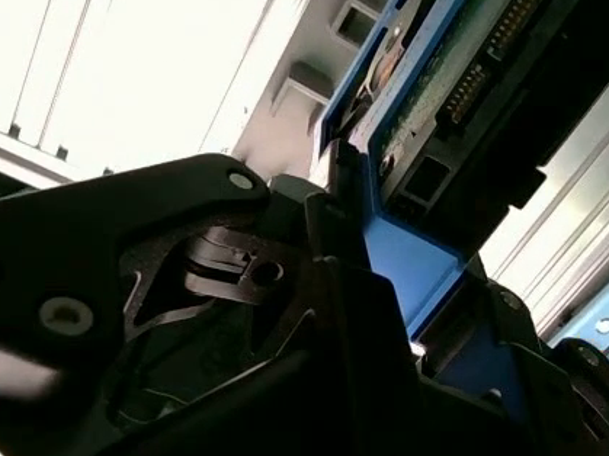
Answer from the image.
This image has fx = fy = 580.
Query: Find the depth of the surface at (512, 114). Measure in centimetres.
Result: About 11.6 centimetres from the camera.
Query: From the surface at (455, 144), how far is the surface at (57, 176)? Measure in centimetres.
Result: roughly 46.0 centimetres
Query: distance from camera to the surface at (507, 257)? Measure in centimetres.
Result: 53.5 centimetres or so.
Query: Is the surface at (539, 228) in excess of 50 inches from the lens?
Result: no
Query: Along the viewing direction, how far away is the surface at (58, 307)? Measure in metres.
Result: 0.072 metres.
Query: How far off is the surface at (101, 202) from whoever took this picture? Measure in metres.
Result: Close to 0.091 metres.
